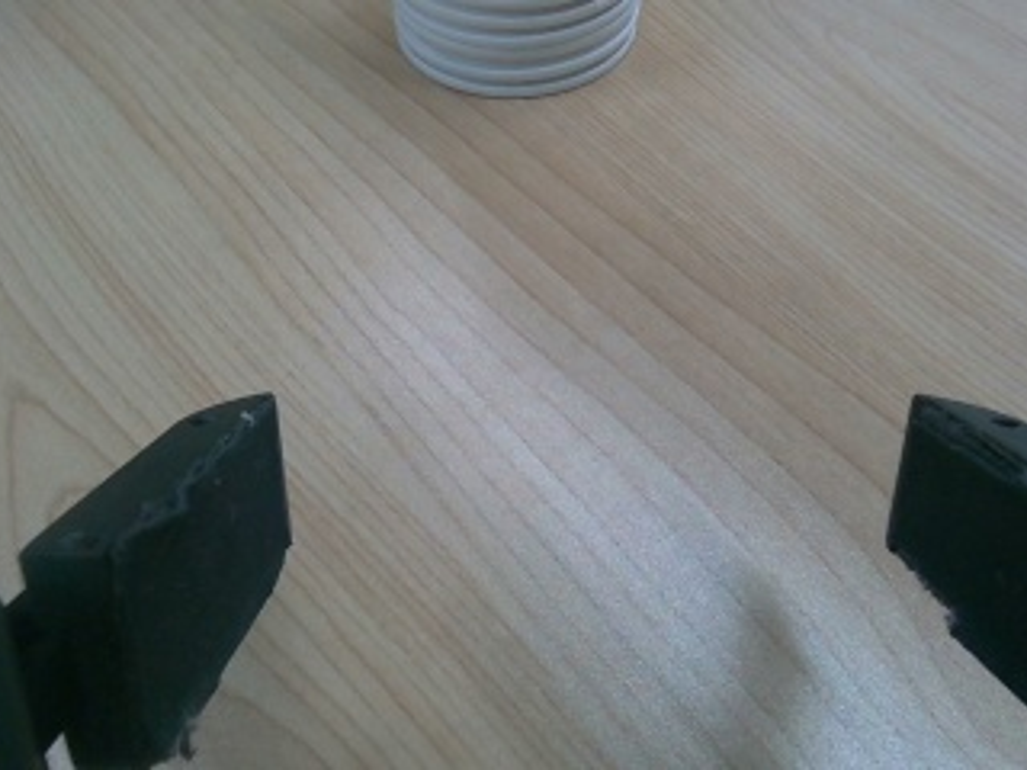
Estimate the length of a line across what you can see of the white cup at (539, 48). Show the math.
True size ≈ 6.5 cm
Edge pixels: (402, 48), (630, 48)
Size in the image = 630 − 402 = 228 px
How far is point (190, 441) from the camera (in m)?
0.08
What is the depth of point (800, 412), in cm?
14.4
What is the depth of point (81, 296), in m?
0.16
